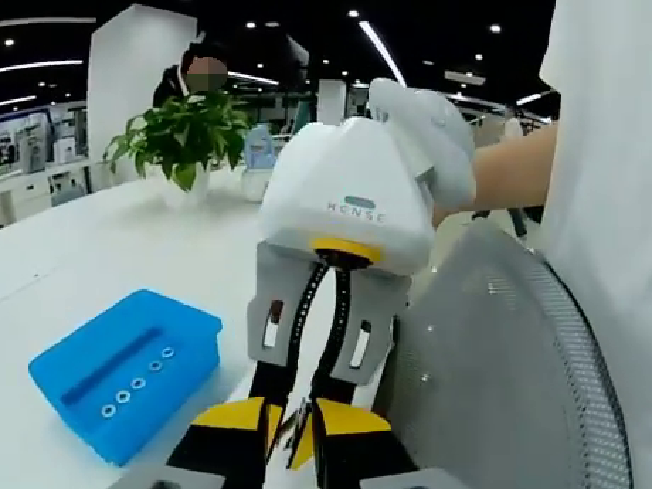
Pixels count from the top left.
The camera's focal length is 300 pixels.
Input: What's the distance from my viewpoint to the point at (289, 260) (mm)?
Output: 153
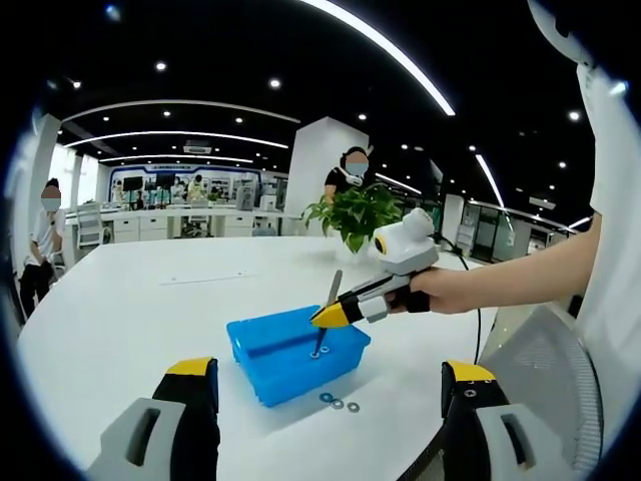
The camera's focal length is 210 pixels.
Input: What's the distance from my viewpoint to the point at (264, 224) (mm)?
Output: 3882
